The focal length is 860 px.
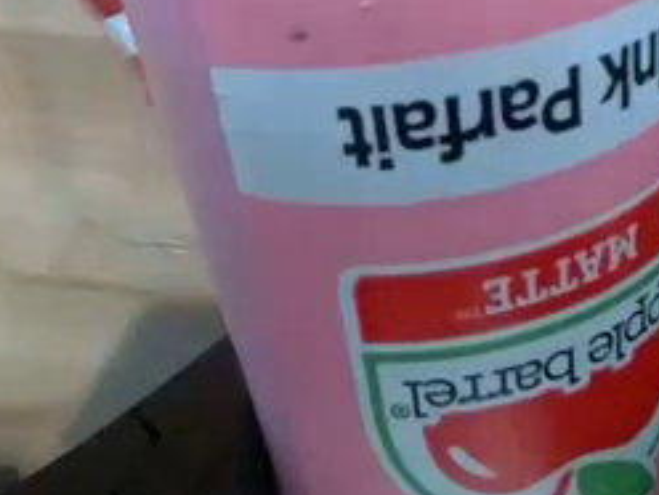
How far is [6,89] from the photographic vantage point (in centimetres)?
25.4

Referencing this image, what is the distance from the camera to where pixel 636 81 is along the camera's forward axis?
0.060m

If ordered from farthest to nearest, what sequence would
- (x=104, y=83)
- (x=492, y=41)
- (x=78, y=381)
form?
(x=78, y=381) → (x=104, y=83) → (x=492, y=41)

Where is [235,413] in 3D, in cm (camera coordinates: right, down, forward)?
(-0.8, 1.4, 7.7)

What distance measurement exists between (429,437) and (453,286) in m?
0.015

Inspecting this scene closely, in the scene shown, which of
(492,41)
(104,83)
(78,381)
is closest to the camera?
(492,41)

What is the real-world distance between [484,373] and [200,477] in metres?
0.023

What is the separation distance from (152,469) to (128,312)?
24.5 cm

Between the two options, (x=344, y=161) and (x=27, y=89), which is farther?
(x=27, y=89)

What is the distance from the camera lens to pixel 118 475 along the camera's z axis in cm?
6.7

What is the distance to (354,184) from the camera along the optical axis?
6.1 cm

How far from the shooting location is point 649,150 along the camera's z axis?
6.3cm

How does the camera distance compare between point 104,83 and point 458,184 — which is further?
point 104,83

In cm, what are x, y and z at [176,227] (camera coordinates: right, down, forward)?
(-4.7, -0.7, 27.6)

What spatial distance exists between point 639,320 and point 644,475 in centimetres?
1.7

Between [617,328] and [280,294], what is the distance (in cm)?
2.7

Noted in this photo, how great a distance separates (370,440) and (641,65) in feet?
0.121

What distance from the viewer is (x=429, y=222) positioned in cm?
6.1

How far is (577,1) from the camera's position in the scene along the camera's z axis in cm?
5.5

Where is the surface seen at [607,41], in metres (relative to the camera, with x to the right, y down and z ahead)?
(0.019, -0.014, 0.057)

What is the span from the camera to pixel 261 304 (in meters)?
0.071

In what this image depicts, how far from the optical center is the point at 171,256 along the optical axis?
286 millimetres

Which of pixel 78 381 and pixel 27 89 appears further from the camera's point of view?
pixel 78 381
